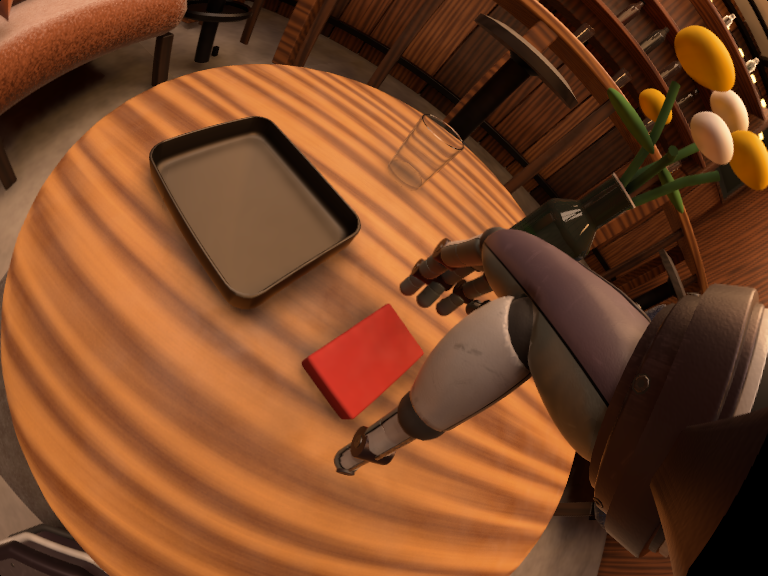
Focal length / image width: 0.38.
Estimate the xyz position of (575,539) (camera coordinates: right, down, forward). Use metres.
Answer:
(1.054, 1.385, 0.900)

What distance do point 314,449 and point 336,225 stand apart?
20.2 cm

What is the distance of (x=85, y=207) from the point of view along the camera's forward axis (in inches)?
5.72

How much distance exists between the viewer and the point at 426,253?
1.101ft

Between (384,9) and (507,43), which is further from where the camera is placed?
(384,9)

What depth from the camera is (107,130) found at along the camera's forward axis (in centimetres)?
17.3

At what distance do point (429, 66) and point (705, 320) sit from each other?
249.1cm

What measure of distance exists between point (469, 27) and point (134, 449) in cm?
253.1

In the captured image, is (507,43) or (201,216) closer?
(201,216)

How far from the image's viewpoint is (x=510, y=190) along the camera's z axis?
4.315 ft

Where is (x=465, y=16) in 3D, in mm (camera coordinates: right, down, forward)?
(592, -1973, 1379)

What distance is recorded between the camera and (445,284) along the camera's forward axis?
21.5 cm

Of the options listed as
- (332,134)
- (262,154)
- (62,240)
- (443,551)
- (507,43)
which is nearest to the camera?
(62,240)

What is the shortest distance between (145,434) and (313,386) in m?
0.13

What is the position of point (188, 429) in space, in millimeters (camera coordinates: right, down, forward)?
(-128, 93, 143)

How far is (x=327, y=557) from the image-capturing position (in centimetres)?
14.4

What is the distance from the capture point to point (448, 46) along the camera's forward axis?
160.9cm

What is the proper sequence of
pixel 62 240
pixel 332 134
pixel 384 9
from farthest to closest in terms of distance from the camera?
pixel 384 9, pixel 332 134, pixel 62 240

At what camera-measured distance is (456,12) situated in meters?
1.38

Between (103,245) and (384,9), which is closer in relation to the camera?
(103,245)

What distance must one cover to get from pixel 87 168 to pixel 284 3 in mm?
2859

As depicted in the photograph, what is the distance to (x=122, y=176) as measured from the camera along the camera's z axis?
0.17m

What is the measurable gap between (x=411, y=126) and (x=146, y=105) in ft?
1.43
